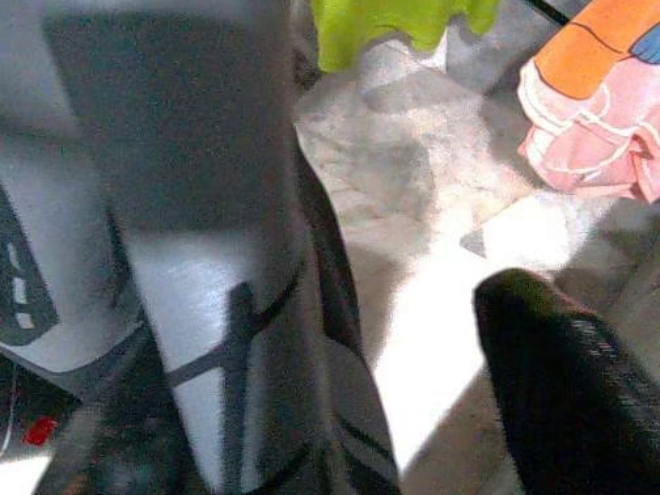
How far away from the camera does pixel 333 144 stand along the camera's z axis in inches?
35.24

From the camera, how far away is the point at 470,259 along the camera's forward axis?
2.773 feet

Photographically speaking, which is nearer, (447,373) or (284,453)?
(284,453)

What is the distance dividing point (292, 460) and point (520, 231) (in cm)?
86.5

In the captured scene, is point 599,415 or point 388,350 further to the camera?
point 388,350

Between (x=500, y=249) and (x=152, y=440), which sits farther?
(x=500, y=249)

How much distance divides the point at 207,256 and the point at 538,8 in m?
1.127

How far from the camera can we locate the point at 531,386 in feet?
0.250

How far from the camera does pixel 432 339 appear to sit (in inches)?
31.48

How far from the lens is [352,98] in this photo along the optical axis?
3.039 feet

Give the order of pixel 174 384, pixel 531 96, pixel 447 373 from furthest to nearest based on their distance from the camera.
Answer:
1. pixel 447 373
2. pixel 531 96
3. pixel 174 384

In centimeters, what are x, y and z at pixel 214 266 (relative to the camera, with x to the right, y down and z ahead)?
(-1.3, 0.2, 5.7)

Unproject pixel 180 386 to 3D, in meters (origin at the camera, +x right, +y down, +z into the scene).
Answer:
(-0.017, 0.016, 0.060)

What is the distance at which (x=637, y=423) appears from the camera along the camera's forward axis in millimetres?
60

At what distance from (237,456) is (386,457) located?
0.175ft

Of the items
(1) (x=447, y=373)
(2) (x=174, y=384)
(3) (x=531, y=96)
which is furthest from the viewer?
(1) (x=447, y=373)

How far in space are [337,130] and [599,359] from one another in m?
0.863

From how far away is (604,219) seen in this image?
881mm

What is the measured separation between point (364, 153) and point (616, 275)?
45.1cm

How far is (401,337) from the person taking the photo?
2.620ft

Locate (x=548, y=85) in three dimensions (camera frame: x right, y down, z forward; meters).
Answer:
(0.206, -0.153, 0.503)

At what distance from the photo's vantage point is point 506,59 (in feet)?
3.226
